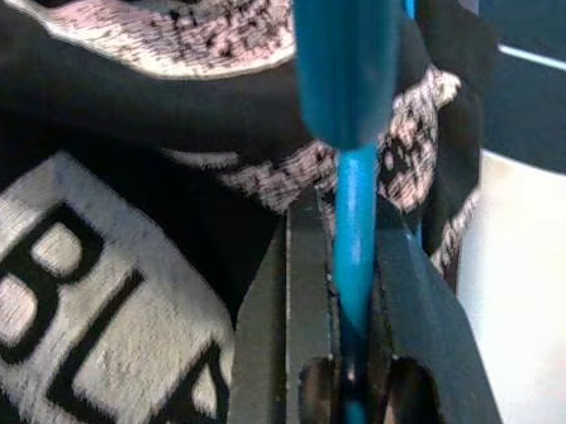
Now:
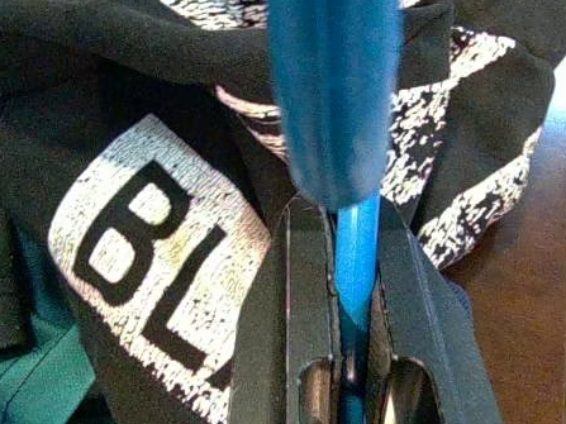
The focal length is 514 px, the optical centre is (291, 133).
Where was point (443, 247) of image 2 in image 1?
hidden
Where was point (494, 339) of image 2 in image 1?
hidden
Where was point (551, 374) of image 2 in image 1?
hidden
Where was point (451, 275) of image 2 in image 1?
hidden
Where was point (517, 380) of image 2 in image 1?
hidden
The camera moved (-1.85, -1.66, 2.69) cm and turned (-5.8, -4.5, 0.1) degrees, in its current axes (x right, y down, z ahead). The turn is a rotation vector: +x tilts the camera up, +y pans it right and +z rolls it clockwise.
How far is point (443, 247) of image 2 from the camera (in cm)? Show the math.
In image 1: hidden, so can't triangulate
Depth by eye ≈ 15.5 cm
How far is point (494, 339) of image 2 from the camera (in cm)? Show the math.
In image 1: hidden, so can't triangulate
Depth by eye ≈ 16.4 cm
